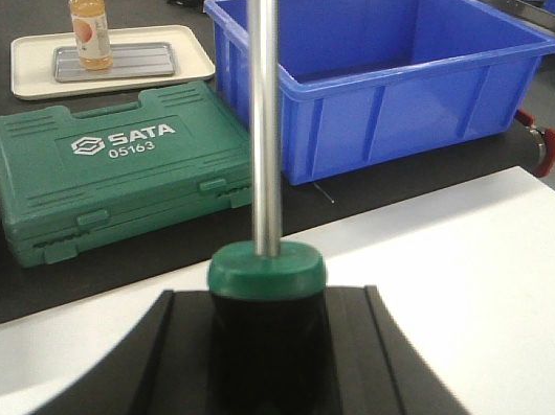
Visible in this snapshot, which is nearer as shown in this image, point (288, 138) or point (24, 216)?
point (24, 216)

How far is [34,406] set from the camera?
0.522 m

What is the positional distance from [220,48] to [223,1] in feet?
0.280

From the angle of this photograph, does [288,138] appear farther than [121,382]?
Yes

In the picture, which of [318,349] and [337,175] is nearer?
[318,349]

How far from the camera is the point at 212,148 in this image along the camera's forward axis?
703mm

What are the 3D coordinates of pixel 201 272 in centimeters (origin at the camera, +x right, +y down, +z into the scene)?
(-10.0, 8.6, 68.2)

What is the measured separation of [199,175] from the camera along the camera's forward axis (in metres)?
0.660

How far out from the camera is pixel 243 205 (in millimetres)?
726

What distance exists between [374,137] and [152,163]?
32.6 cm

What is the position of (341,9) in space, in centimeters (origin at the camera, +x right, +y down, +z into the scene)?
(12.2, -37.6, 97.3)

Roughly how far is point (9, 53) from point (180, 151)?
56.3 centimetres

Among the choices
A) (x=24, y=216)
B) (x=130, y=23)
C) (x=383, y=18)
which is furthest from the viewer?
(x=130, y=23)

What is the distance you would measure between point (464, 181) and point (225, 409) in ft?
2.755

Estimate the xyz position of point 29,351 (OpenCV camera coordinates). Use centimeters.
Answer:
(-27.5, 16.1, 57.8)

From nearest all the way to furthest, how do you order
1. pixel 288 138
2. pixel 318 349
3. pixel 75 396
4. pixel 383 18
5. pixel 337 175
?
pixel 75 396 < pixel 318 349 < pixel 288 138 < pixel 337 175 < pixel 383 18

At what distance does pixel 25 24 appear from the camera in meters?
1.131

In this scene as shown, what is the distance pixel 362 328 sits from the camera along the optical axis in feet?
0.315

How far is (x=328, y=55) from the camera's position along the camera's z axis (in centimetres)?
101.9

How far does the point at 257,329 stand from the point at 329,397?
0.018 metres

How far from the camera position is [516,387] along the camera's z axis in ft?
1.924

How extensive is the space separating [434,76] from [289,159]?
237 mm

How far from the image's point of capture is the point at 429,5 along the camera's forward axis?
101.0 centimetres
